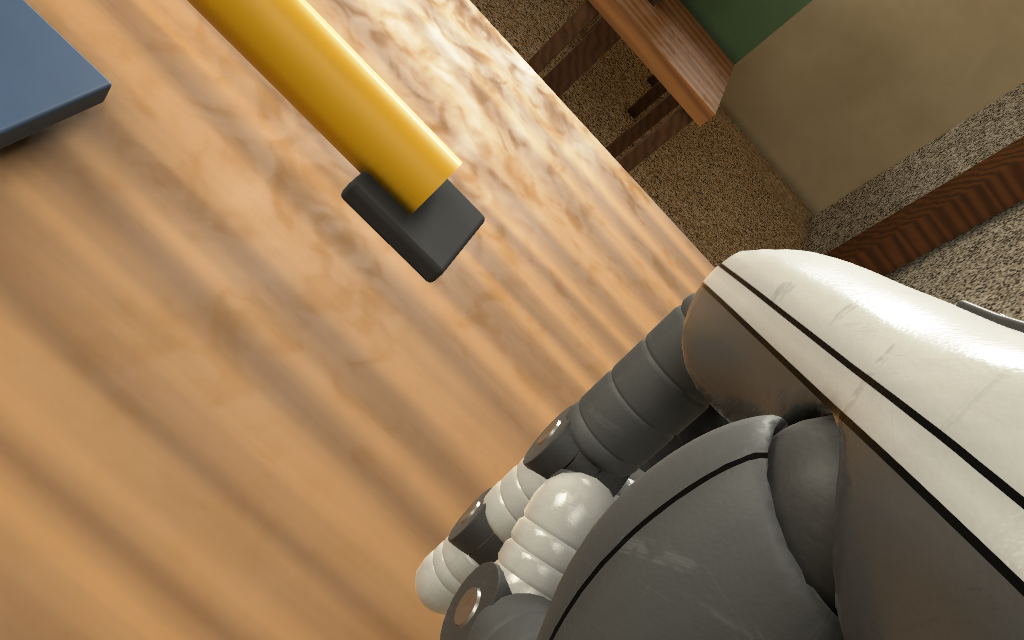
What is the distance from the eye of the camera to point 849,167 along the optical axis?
140.49 inches

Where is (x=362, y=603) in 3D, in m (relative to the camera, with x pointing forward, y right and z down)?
(0.339, -0.064, 0.122)

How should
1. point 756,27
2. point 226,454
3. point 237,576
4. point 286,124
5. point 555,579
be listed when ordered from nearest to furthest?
point 555,579 → point 237,576 → point 226,454 → point 286,124 → point 756,27

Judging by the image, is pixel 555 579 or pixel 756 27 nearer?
pixel 555 579

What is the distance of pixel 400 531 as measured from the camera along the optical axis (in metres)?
0.369

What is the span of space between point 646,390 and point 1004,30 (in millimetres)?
3688

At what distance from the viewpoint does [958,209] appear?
8.343ft

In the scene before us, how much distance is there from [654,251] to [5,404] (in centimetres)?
50.1

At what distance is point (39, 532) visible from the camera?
0.273m

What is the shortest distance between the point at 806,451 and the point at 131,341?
1.019 ft

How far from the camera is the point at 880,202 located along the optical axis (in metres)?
3.227

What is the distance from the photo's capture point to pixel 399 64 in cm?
55.7

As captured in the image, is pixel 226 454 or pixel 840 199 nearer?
pixel 226 454

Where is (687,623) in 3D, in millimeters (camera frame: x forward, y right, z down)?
(81, 18, 31)

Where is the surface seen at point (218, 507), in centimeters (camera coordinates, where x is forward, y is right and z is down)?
(31.8, -11.9, 7.6)

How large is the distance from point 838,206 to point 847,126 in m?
0.351

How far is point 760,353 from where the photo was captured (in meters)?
0.103

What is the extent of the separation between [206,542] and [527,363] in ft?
0.757

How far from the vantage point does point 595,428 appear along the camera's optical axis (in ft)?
0.472

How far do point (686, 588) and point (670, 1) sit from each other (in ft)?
7.621

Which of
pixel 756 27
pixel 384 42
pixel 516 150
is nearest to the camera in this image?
pixel 384 42

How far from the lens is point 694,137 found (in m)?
3.209

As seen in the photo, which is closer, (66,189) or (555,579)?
(555,579)
